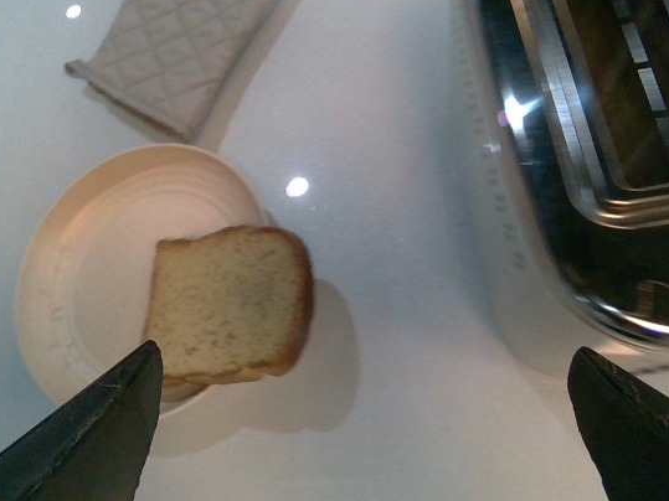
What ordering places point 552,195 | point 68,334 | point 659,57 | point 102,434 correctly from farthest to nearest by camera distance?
point 68,334
point 659,57
point 552,195
point 102,434

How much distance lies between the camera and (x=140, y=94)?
435 mm

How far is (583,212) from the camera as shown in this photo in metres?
0.172

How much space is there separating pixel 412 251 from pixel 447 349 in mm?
78

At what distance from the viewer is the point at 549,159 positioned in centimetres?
18.0

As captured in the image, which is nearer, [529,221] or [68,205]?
[529,221]

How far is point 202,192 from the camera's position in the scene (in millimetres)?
422

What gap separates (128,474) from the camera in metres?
0.086

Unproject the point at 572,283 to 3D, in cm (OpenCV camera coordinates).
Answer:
(8.1, 1.1, 16.9)

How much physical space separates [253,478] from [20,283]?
0.798ft

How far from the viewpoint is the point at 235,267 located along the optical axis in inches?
13.61

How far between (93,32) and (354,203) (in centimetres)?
36.7

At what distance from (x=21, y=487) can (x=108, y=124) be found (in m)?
0.485

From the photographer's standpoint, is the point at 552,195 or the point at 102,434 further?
the point at 552,195

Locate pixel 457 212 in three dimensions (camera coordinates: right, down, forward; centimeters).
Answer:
(9.4, -2.9, 38.2)

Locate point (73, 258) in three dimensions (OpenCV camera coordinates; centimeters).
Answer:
(-22.6, 0.7, 42.2)

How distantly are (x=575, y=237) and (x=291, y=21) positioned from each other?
395mm

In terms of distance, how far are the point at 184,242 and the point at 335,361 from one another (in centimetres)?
14.7

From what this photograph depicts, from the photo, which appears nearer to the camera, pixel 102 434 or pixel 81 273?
pixel 102 434

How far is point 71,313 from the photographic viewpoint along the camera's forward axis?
406 mm

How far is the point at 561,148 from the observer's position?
0.589ft

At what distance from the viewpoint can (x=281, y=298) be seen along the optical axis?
31.8cm

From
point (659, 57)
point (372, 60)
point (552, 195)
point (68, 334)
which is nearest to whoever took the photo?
point (552, 195)
